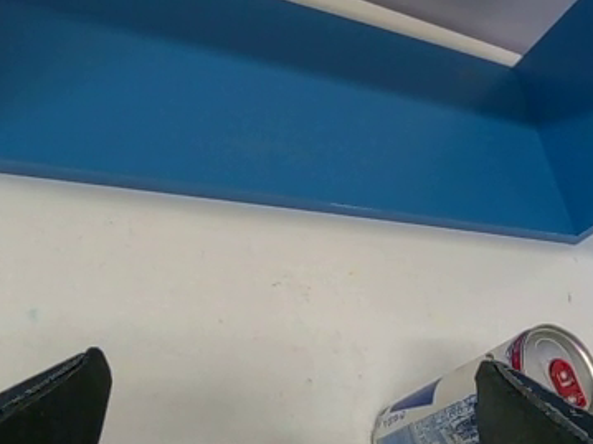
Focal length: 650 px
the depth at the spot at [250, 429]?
About 35.4 centimetres.
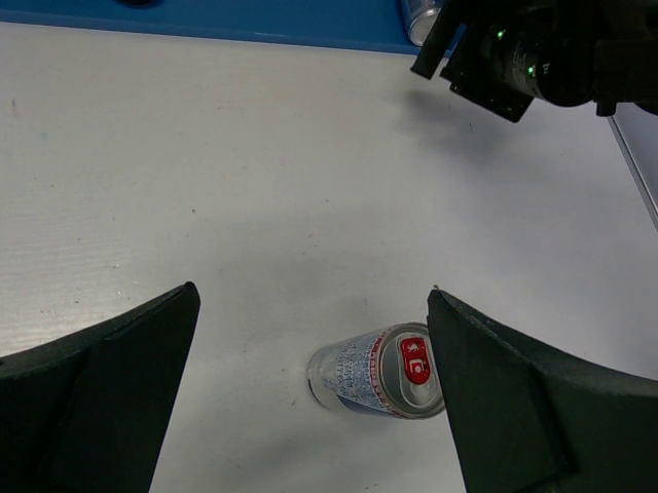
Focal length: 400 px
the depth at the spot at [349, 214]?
About 39.3 centimetres.
